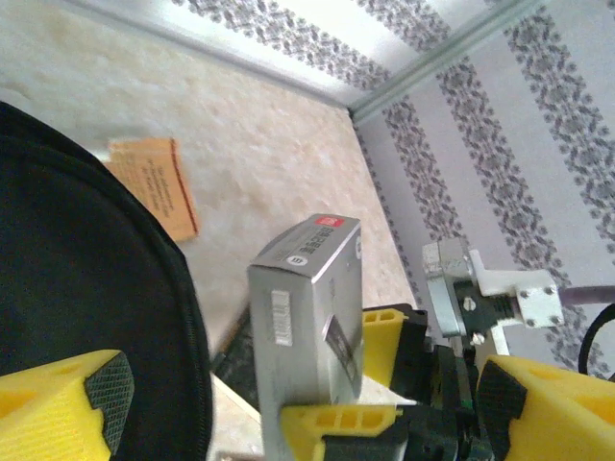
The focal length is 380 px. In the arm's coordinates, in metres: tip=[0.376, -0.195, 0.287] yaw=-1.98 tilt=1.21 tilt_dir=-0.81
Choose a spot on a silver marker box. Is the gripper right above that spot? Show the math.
Silver marker box: at (307, 317)
Spot straight below the gripper: (15, 435)
Gap right in the picture ≈ 0.048 m
Gap up in the picture ≈ 0.039 m
Picture right, in the arm's axes = (cos(yaw), sin(yaw)) = (cos(-1.98), sin(-1.98)) = (-0.398, -0.917)
Picture up, in the arm's axes = (-sin(yaw), cos(yaw)) = (0.917, -0.398)
Move = gap right × picture right + gap up × picture up = 0.048 × (-0.398, -0.917) + 0.039 × (0.917, -0.398) = (0.017, -0.060) m
New position = tip + move = (0.376, -0.195) + (0.017, -0.060) = (0.393, -0.255) m
Length of the move = √(0.017² + (-0.060)²) = 0.062 m
Lined up (within 0.02 m)? 0.062 ≥ 0.02, so no
